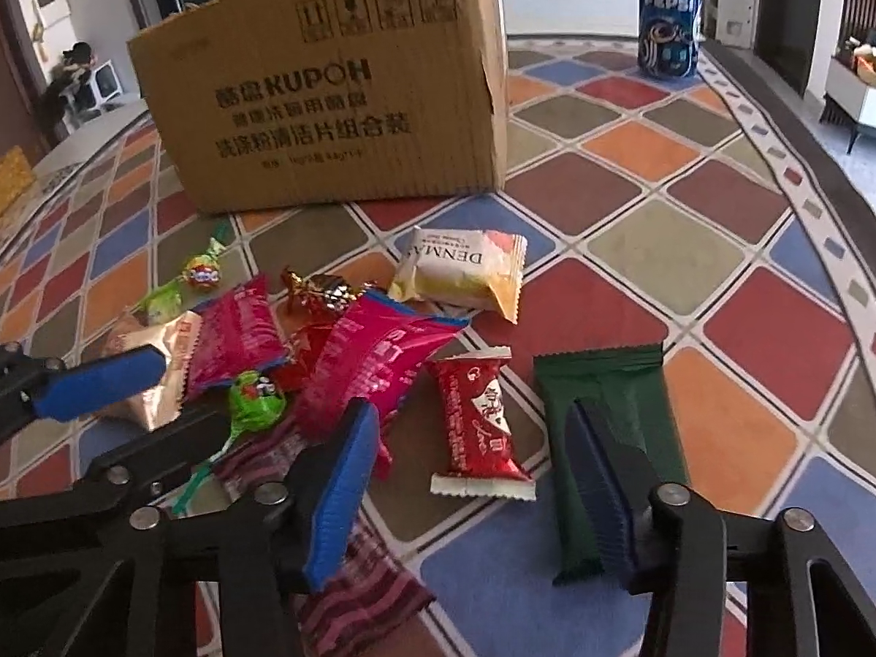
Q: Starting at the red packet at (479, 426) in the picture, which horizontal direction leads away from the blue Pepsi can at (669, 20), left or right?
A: left
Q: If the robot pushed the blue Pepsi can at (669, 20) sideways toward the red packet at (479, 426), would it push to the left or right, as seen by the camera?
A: left
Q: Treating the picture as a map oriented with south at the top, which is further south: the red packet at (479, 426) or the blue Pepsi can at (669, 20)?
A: the blue Pepsi can
